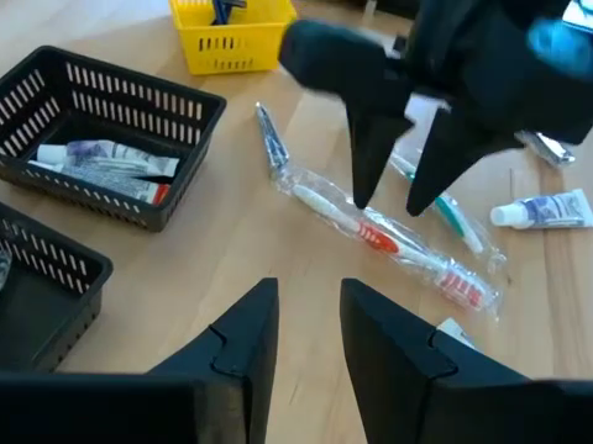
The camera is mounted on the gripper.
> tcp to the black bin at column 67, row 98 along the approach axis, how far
250 mm in the pointing direction.
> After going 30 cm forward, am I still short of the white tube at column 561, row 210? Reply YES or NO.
NO
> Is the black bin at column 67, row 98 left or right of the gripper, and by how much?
Approximately 180 mm to the left.
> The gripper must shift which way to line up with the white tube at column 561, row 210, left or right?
Easy: right.
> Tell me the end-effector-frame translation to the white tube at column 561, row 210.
The gripper should go 230 mm to the right, 44 mm down and 218 mm forward.
